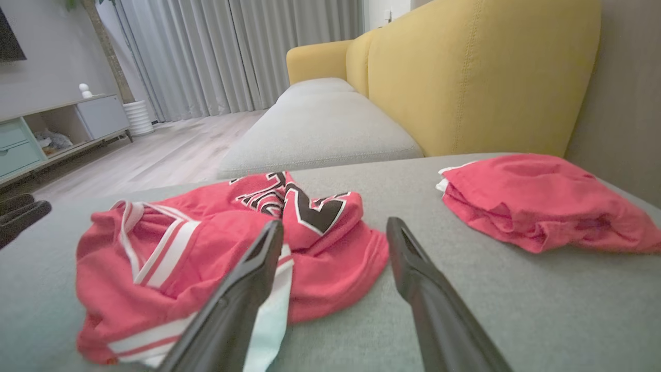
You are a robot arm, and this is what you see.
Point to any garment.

(x=217, y=258)

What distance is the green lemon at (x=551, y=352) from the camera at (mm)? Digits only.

No green lemon visible.

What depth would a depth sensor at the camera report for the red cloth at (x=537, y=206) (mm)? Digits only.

223

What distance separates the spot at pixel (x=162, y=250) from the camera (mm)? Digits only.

180

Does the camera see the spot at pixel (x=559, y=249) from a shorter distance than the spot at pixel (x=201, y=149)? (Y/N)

Y.

